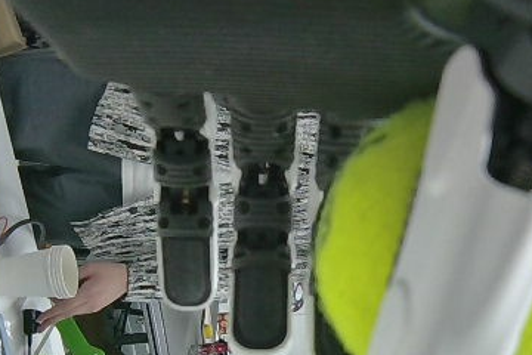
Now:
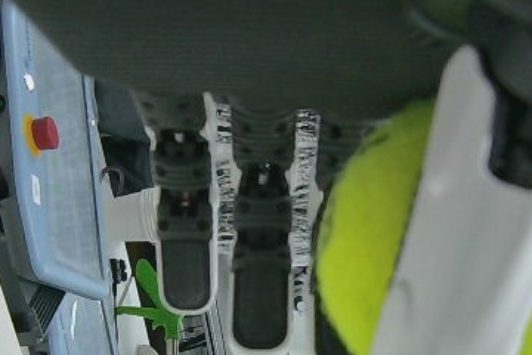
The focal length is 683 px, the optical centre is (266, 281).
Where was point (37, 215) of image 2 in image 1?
out of view
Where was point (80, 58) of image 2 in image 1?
on the gripper
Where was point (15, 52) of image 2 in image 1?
out of view
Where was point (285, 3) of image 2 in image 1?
on the gripper
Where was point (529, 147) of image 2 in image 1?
on the gripper
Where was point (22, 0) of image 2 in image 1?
on the gripper
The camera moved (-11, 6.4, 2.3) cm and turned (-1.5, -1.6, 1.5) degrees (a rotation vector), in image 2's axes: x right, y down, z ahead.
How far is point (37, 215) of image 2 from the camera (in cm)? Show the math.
In image 1: out of view, so can't triangulate
Estimated depth ≈ 58.6 cm
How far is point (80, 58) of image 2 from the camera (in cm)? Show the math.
In image 1: it moves with the camera, so can't triangulate
Estimated depth ≈ 8.7 cm
